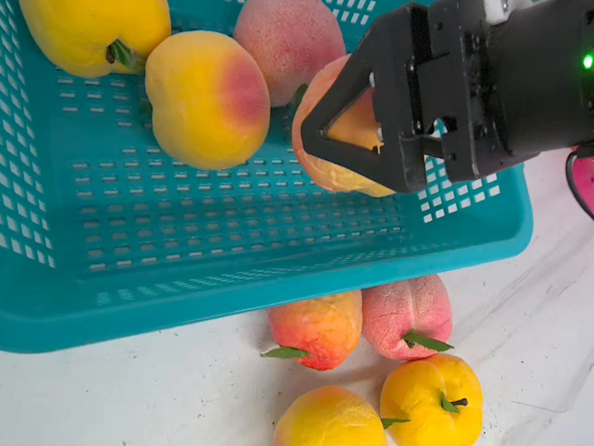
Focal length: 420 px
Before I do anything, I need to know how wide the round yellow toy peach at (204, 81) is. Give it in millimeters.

71 millimeters

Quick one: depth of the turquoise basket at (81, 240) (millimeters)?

262 millimeters

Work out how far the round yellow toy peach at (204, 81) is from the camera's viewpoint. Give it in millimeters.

243 millimeters

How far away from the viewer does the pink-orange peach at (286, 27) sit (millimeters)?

279 millimeters

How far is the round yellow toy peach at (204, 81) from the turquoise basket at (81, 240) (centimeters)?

12.1 centimeters

